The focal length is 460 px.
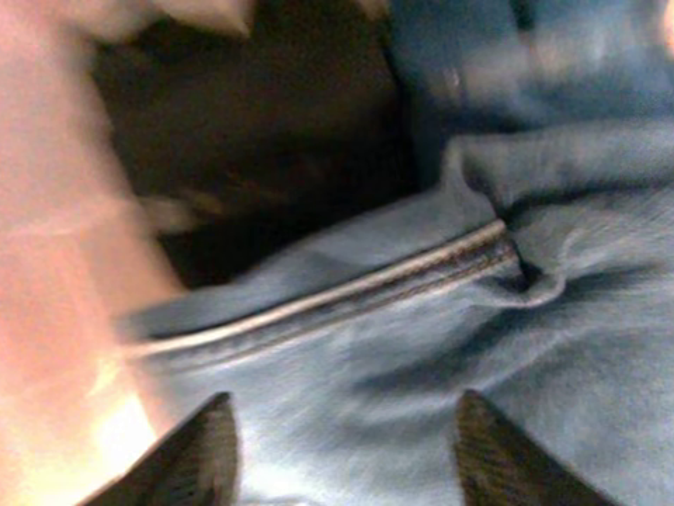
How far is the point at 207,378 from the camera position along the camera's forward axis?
0.408 ft

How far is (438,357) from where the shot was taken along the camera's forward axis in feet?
0.42

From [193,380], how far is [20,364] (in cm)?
13.8

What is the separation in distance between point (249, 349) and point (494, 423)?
0.226ft

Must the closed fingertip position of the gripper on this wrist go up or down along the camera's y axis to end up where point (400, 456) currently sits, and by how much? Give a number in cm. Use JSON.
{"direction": "down", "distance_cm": 2.3}

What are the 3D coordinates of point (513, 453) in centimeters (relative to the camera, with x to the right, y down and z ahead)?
(2.6, 2.9, 6.5)

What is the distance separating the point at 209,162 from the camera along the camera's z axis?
0.16 meters

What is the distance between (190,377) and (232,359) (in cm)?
1.3

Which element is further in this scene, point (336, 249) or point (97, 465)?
point (97, 465)

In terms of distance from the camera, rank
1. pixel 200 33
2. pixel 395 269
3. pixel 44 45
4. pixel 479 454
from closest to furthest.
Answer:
pixel 479 454 → pixel 395 269 → pixel 200 33 → pixel 44 45

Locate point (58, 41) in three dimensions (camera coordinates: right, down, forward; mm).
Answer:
(-117, -89, 194)

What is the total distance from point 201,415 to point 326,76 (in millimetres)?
118

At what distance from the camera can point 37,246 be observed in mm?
205

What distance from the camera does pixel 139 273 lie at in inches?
8.46

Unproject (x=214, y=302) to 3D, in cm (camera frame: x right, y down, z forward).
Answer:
(-3.3, 1.3, 12.3)

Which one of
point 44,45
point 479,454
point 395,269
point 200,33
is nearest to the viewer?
point 479,454

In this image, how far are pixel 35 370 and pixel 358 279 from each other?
7.05 inches

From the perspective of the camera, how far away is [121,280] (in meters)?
0.21

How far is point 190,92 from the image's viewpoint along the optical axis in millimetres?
157

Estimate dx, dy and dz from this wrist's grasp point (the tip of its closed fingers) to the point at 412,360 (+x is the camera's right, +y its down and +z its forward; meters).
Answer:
(0.019, -0.004, 0.031)

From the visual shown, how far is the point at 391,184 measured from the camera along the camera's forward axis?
0.538ft

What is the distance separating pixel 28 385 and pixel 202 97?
160mm

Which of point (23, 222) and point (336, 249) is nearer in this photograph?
point (336, 249)

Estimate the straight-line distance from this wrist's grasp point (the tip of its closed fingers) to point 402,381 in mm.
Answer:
36

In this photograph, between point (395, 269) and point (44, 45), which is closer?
point (395, 269)

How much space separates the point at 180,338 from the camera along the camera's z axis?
124 mm

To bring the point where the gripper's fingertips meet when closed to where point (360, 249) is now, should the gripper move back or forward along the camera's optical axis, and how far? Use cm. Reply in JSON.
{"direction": "forward", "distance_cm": 2.4}
